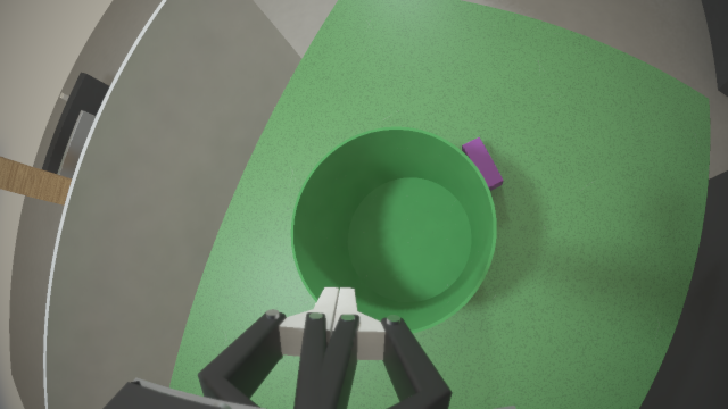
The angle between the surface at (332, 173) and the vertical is 7°.
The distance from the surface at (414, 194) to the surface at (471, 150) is 75 mm.
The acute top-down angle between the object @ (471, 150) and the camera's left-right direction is 68°.
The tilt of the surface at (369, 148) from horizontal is 83°.
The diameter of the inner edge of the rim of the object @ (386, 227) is 156 mm.
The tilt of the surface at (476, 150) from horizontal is 0°.
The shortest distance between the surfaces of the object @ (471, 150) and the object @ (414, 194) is 22 mm.
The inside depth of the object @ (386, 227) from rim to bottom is 96 mm.
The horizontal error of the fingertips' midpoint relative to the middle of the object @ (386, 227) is 45 mm.
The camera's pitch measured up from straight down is 21°.
